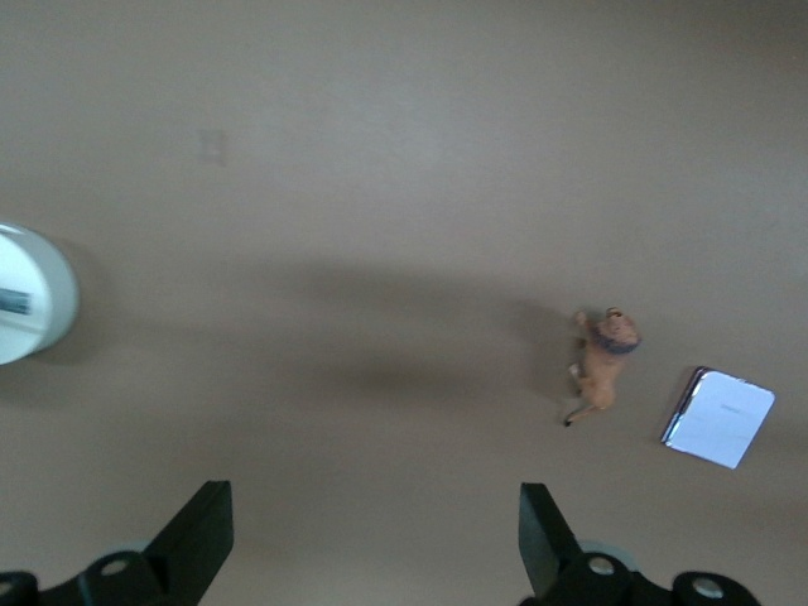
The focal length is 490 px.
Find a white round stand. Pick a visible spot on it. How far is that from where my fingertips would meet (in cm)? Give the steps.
Where the fingertips would meet: at (377, 493), depth ≈ 16.4 cm
White round stand: at (38, 280), depth ≈ 39.4 cm
Ahead = object depth − fingertip depth = 39.4 − 16.4 = 23.0 cm
Right of the fingertips ≈ -29.0 cm
Down from the fingertips ≈ -8.5 cm
Total distance = √(ahead² + right² + down²) = √(23.0² + (-29.0)² + (-8.5)²) = 38.0 cm
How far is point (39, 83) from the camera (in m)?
0.39
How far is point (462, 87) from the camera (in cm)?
40.5
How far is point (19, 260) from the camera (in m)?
0.39
